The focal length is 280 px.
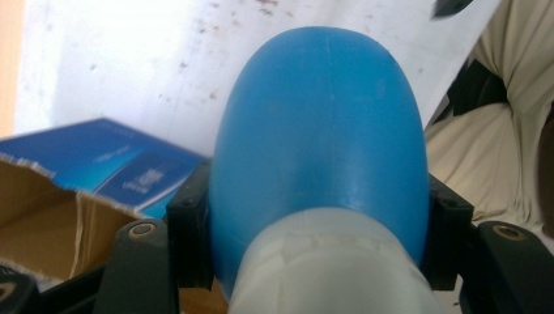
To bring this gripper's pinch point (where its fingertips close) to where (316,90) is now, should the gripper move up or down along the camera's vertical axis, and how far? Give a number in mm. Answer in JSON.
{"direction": "up", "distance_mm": 24}

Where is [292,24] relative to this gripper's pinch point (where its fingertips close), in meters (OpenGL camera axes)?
(0.008, 0.160, -0.213)

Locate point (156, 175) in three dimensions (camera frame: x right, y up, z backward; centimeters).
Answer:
(-12.6, -2.0, -29.5)

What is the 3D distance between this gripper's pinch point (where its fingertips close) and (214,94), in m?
0.266

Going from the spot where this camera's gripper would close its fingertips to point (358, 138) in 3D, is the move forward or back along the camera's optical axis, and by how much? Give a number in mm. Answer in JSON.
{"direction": "back", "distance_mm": 42}

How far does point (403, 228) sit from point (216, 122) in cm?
31.3

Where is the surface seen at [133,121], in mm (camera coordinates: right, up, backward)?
(-184, 46, -364)

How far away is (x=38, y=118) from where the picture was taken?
0.371 meters

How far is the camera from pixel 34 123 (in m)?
0.373

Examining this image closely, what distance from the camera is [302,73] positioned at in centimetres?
7.5

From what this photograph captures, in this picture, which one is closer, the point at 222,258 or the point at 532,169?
the point at 222,258

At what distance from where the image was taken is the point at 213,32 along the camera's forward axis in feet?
1.093

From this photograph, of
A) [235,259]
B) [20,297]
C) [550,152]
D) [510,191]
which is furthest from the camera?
[510,191]

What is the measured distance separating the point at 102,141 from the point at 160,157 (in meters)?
0.064

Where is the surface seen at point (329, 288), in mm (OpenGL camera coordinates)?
(9, -22, -46)

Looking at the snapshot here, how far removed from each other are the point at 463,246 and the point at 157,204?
240 mm

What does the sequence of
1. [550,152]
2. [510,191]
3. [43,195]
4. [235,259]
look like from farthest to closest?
[510,191]
[550,152]
[43,195]
[235,259]

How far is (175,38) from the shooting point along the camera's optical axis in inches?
13.29

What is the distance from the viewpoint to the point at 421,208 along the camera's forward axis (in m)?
0.075

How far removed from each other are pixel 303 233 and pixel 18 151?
0.299 m

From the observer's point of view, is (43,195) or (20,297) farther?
(43,195)

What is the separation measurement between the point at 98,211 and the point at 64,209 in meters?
0.047

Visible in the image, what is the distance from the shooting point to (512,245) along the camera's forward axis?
2.47 inches

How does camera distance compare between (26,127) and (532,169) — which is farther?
(532,169)

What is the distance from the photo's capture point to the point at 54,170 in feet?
0.791

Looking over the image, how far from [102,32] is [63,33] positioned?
5.0 centimetres

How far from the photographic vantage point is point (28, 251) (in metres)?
0.271
